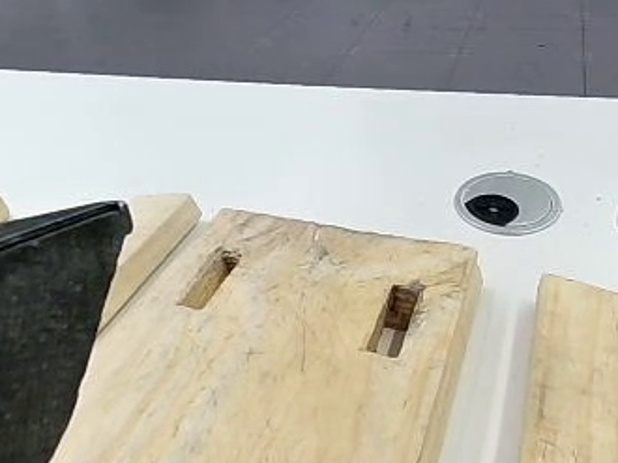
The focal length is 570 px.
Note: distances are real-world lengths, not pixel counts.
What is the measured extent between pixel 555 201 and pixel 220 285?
18.6 centimetres

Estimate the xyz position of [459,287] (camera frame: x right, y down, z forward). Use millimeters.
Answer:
(63, 24, 236)

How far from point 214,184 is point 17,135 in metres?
0.198

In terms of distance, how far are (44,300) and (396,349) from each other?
16.5cm

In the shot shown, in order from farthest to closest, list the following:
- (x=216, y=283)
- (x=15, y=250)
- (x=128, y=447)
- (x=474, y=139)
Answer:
(x=474, y=139) > (x=216, y=283) > (x=128, y=447) > (x=15, y=250)

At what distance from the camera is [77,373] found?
0.288ft

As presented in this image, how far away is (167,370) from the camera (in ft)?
0.754

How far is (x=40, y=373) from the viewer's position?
7.9 centimetres

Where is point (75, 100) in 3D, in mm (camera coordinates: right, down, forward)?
(-198, -114, 510)

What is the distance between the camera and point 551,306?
224mm

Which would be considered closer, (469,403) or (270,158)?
(469,403)

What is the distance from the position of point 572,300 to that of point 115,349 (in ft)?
0.608

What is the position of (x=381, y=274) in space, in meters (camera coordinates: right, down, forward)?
(0.032, 0.019, 0.250)

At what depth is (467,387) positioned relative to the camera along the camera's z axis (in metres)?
0.229

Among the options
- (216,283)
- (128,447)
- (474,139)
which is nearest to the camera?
(128,447)

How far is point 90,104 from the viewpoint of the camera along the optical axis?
498 mm

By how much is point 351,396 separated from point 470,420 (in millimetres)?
50

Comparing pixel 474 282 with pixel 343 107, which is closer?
pixel 474 282

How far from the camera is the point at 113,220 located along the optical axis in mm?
97

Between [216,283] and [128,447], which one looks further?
[216,283]

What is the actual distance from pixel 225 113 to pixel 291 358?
0.895 feet

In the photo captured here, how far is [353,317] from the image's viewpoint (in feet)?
0.766

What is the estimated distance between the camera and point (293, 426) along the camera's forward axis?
0.659 feet
